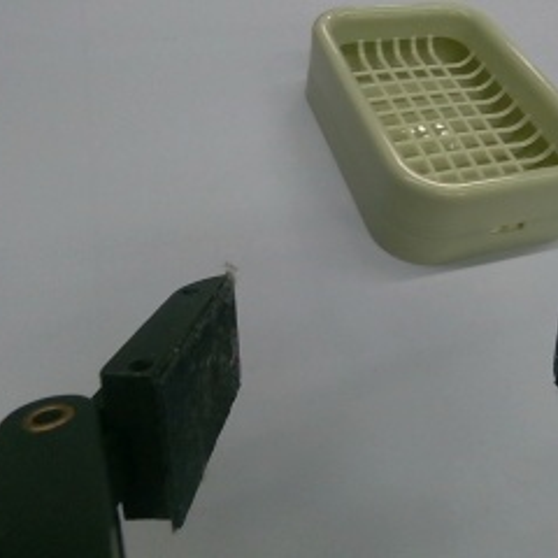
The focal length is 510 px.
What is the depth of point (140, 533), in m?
0.120
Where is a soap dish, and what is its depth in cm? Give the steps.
Location: (452, 129)
Edges: (342, 171), (542, 77)
Apparent size = sqrt((542 - 342)^2 + (171 - 77)^2) = 221 px
Physical size ≈ 9.1 cm
Distance = focal length * physical size / apparent size = 510 * 9.1 / 221 = 21.0 cm
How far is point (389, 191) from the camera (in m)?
0.166
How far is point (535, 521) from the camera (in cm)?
13.1
